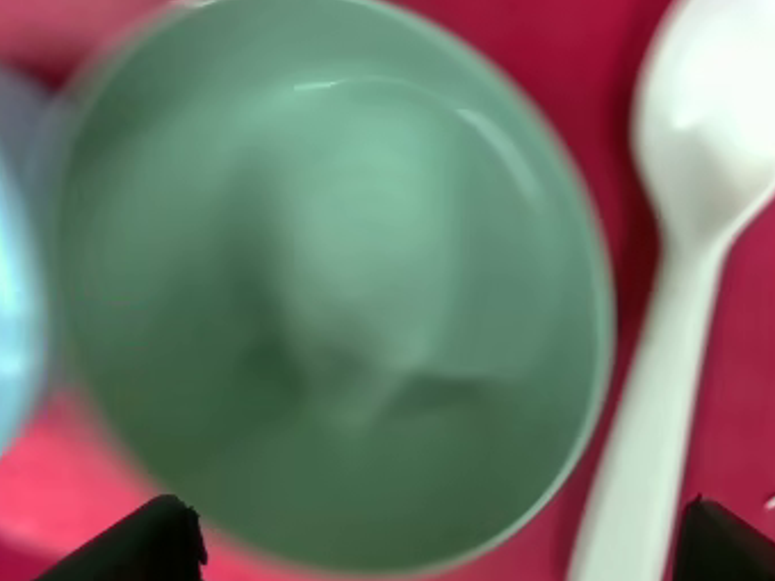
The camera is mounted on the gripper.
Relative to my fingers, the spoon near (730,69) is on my right.
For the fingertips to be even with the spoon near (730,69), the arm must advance 7.5 cm.
